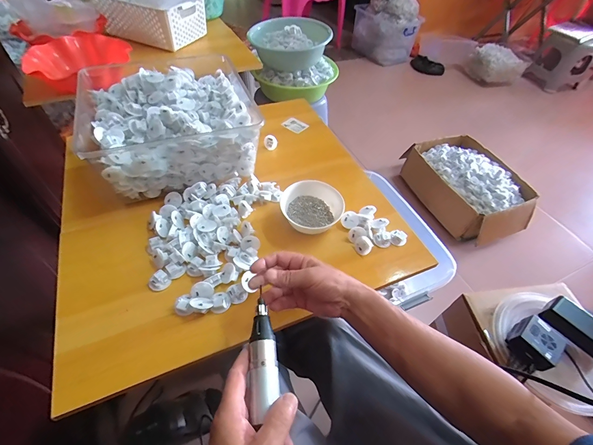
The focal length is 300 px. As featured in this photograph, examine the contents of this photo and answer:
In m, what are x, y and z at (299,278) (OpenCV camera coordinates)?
(0.004, 0.073, 0.397)

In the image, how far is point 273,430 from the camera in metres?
0.279

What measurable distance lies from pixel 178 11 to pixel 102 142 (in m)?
0.535

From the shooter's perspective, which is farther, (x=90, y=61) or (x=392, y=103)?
(x=392, y=103)

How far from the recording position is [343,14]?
6.508 ft

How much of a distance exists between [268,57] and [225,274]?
876 mm

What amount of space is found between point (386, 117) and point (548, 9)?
40.86 inches

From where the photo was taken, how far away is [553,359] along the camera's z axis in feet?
1.813

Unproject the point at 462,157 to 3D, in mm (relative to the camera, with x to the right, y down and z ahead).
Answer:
(645, -250, 1180)

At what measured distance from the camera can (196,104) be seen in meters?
0.601

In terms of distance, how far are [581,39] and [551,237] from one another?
3.603ft

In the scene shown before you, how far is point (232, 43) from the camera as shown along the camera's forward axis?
93.5 cm

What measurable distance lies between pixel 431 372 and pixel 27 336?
28.59 inches

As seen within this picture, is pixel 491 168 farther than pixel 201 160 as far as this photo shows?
Yes

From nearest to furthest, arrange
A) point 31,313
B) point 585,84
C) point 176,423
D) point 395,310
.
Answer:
1. point 395,310
2. point 31,313
3. point 176,423
4. point 585,84

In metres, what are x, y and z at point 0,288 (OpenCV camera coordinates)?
(-0.542, 0.122, 0.562)

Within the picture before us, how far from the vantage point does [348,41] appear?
2120 mm

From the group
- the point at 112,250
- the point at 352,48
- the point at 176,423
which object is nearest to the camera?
the point at 112,250

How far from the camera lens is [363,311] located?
0.393 meters

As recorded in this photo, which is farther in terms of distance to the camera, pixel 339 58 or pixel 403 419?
pixel 339 58

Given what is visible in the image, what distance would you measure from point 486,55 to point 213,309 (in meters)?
2.079

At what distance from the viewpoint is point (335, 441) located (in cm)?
45.3

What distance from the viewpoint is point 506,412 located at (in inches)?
12.55
